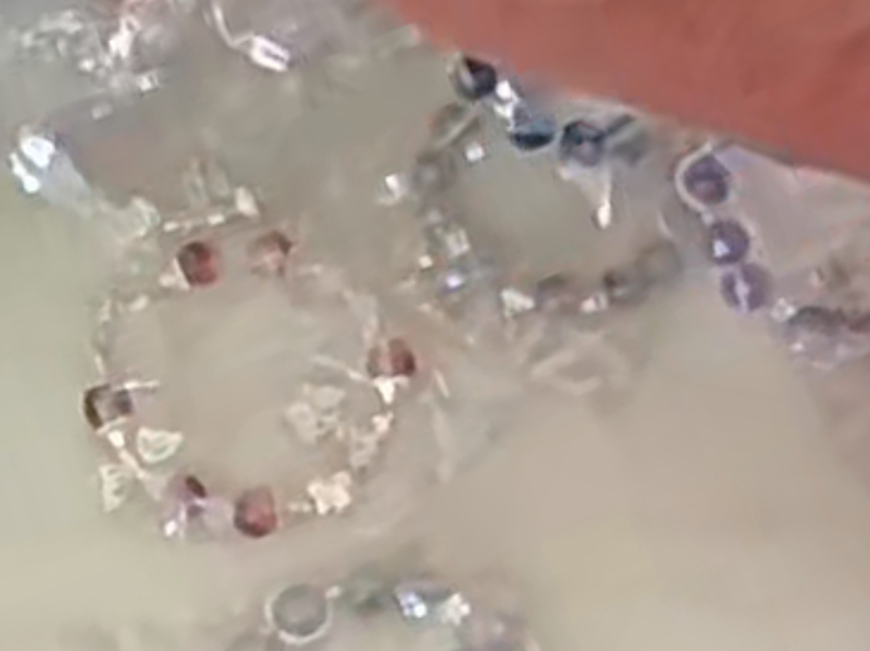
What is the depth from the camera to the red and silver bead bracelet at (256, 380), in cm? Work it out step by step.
Edges: (106, 304), (362, 487)
Actual size across the view ≈ 6.2 cm
Size in the image = sqrt((362 - 106)^2 + (487 - 304)^2) = 315 px
Focal length ≈ 1670 px
Depth = focal length * actual size / size in the image = 1670 * 6.2 / 315 = 32.9 cm
